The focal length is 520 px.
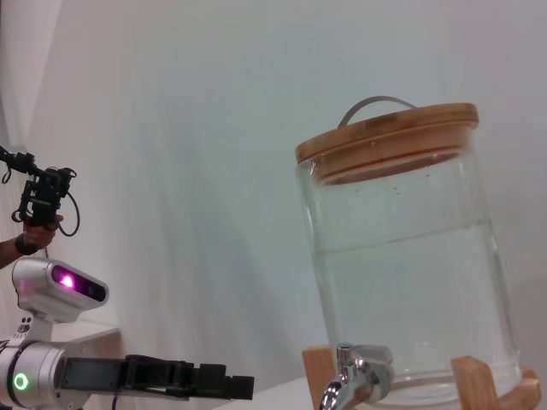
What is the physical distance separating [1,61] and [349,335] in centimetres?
259.1

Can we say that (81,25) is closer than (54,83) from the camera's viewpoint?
Yes

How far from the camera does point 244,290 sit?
1.06 meters

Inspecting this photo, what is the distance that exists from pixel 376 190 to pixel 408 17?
0.33m

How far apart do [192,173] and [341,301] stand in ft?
2.72

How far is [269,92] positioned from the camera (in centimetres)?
90.4

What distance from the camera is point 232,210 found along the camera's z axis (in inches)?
41.64

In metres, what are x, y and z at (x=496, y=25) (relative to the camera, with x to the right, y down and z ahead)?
(0.223, -0.188, 0.538)

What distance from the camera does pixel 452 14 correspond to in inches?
22.90

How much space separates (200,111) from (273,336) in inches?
19.80

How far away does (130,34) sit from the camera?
1.37 meters

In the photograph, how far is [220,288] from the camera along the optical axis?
114.9 centimetres

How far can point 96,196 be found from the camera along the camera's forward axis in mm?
1850

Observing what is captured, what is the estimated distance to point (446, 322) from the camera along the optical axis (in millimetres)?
392

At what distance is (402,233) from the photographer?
398 millimetres

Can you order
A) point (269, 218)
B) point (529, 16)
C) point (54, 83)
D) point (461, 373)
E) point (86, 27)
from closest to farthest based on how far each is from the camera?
point (461, 373) → point (529, 16) → point (269, 218) → point (86, 27) → point (54, 83)

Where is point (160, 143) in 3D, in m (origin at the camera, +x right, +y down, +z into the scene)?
(-0.305, -0.164, 1.328)

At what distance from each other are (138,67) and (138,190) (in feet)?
1.16

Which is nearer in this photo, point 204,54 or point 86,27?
point 204,54

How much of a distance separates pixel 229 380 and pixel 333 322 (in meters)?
0.10

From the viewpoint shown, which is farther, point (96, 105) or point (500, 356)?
point (96, 105)

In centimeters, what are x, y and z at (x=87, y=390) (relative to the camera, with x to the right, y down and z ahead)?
(-15.3, 14.6, 41.8)

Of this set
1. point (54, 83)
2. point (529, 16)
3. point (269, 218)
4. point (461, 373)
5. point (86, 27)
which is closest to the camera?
point (461, 373)
